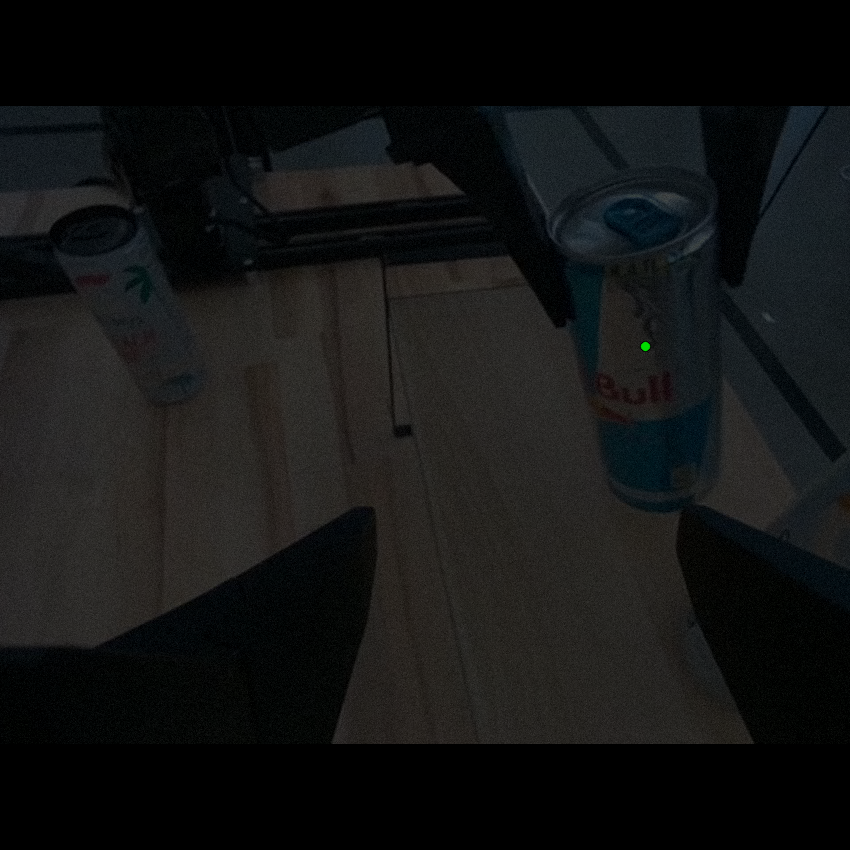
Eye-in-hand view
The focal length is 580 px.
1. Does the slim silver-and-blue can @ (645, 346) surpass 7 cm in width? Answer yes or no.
No
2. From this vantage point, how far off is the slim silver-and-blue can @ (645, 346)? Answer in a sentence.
I'd say 18.8 cm.
